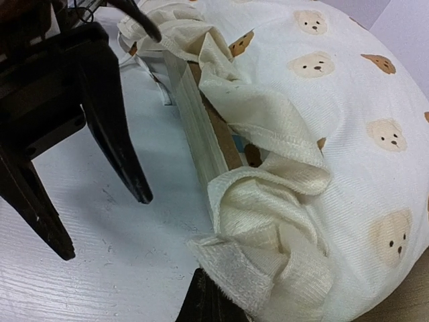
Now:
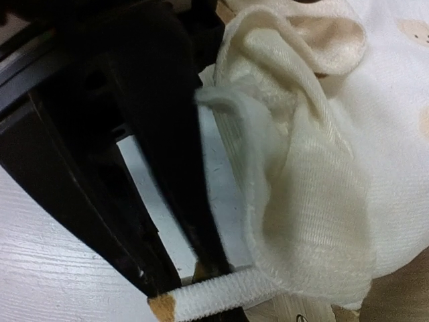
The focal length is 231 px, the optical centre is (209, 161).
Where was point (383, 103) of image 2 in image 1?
[345, 215]
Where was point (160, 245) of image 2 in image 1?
on the gripper
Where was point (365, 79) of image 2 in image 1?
[334, 196]
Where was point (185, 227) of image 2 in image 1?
on the gripper
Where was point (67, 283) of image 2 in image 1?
out of view
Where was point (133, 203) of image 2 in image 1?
on the gripper
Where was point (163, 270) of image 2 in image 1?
on the gripper
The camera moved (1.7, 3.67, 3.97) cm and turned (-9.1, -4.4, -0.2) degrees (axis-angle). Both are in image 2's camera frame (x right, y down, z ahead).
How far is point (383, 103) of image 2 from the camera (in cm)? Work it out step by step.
Same point in image 1: (345, 215)
Lens distortion: too large to triangulate
Estimated depth ≈ 7.3 cm
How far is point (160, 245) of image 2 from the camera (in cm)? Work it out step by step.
Same point in image 1: it moves with the camera, so can't triangulate
Estimated depth ≈ 8.3 cm
